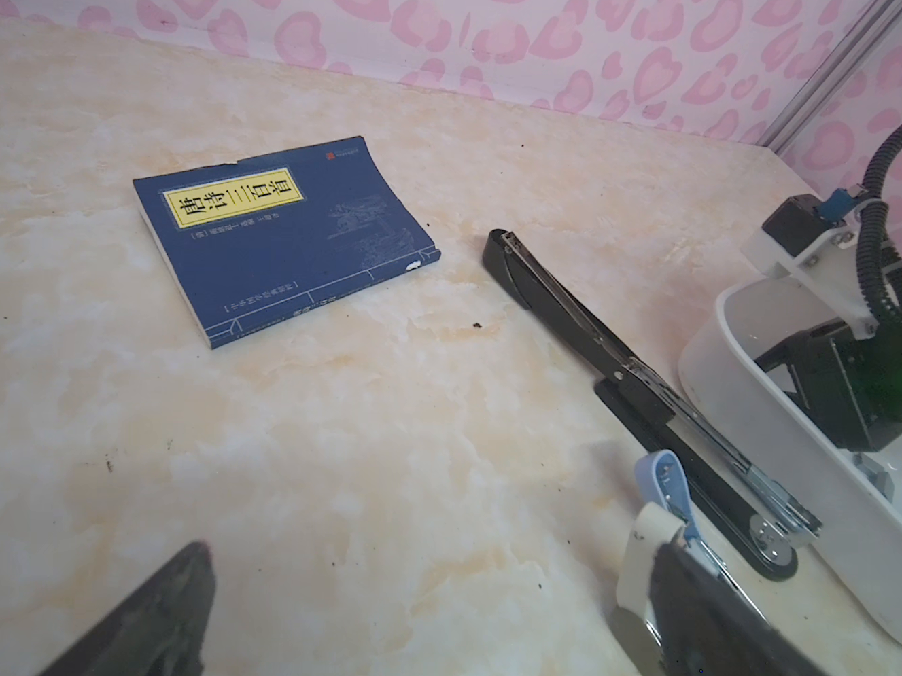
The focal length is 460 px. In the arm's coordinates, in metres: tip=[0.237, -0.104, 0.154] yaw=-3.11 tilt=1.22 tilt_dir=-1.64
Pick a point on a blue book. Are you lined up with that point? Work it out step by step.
Blue book: at (280, 240)
Where the gripper would land if lowered straight down: (330, 668)
Error right in the image ≈ -0.068 m
Error up in the image ≈ 0.228 m
Image right, in the arm's axes = (cos(yaw), sin(yaw)) = (cos(-3.11), sin(-3.11)) = (-1.000, -0.032)
Image up, in the arm's axes = (-sin(yaw), cos(yaw)) = (0.032, -1.000)
Move = error right × image right + error up × image up = -0.068 × (-1.000, -0.032) + 0.228 × (0.032, -1.000) = (0.075, -0.226) m
New position = tip + move = (0.237, -0.104) + (0.075, -0.226) = (0.312, -0.330) m
Distance to move = √(0.075² + (-0.226)²) = 0.238 m
Lined up (within 0.02 m)? 0.238 ≥ 0.02, so no
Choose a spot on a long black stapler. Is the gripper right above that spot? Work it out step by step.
Long black stapler: at (603, 354)
Where the gripper would land if lowered straight down: (330, 668)
Error right in the image ≈ 0.169 m
Error up in the image ≈ 0.171 m
Image right, in the arm's axes = (cos(yaw), sin(yaw)) = (cos(-3.11), sin(-3.11)) = (-1.000, -0.032)
Image up, in the arm's axes = (-sin(yaw), cos(yaw)) = (0.032, -1.000)
Move = error right × image right + error up × image up = 0.169 × (-1.000, -0.032) + 0.171 × (0.032, -1.000) = (-0.164, -0.176) m
New position = tip + move = (0.237, -0.104) + (-0.164, -0.176) = (0.073, -0.280) m
Distance to move = √((-0.164)² + (-0.176)²) = 0.241 m
Lined up (within 0.02 m)? 0.241 ≥ 0.02, so no
